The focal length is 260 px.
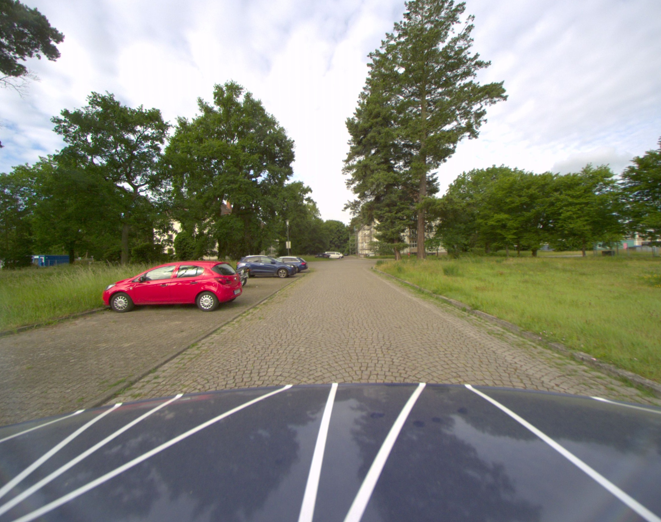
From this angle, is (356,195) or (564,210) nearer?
(564,210)

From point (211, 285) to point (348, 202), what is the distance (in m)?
28.5

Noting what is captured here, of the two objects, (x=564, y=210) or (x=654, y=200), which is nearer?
(x=654, y=200)

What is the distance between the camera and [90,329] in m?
6.55

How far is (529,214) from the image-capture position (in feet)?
96.4

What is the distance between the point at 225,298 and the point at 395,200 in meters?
23.9

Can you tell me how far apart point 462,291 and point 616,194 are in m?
25.6

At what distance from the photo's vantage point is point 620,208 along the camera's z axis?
22.5 m

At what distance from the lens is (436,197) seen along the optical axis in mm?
25074

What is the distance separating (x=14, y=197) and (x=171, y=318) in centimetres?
4869

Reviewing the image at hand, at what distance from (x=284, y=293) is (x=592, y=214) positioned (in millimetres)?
31859

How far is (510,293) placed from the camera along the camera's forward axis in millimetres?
8888

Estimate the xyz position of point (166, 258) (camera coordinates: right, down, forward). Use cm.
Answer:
(-2227, -37, 3567)

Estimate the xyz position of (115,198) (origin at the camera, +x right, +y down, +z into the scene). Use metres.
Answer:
(-18.09, -5.31, 22.04)

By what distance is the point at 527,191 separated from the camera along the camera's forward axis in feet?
96.3

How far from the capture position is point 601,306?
6619 mm

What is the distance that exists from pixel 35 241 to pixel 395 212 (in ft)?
165

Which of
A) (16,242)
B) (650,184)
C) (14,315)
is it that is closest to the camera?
(14,315)

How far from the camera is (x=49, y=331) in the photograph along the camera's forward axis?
6414mm

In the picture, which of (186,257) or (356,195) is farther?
(186,257)

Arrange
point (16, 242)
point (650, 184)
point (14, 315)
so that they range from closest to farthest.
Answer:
point (14, 315) → point (650, 184) → point (16, 242)

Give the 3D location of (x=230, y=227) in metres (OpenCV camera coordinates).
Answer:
(-13.17, -4.46, 34.43)

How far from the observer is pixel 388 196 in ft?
92.4
